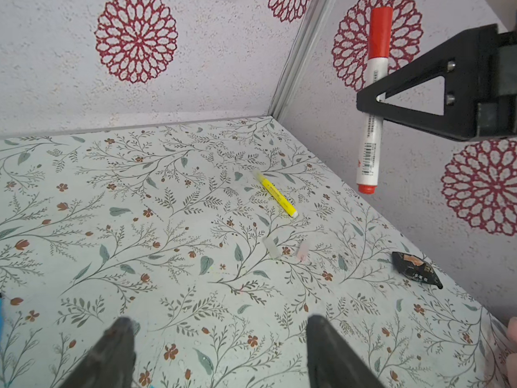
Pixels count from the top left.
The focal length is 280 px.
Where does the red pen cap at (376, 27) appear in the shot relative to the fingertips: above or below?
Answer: above
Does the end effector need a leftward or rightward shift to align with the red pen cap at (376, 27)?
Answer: right
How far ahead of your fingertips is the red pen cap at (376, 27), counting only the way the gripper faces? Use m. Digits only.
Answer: 0.195
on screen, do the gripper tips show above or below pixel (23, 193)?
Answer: below
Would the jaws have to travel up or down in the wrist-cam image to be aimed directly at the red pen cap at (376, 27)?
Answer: up
